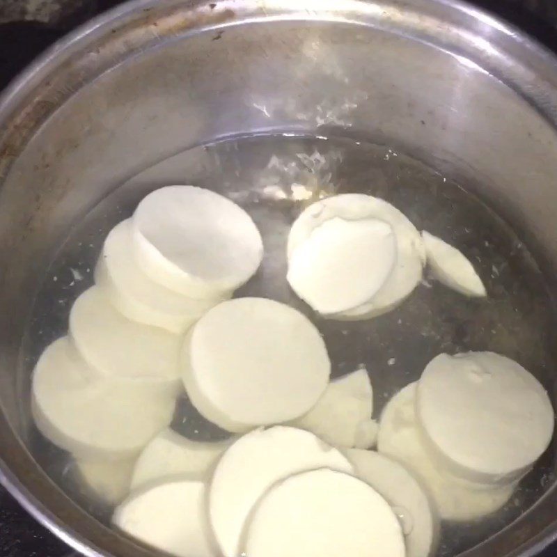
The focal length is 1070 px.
- Please report the distance between the lens and the round tofu piece at column 253, row 363. Answer in a sentence.
- Measured from the camera, the round tofu piece at column 253, row 363 is 395 millimetres away.
- the round tofu piece at column 253, row 363 how wide
Answer in a sentence.
- The round tofu piece at column 253, row 363 is roughly 54 millimetres across.
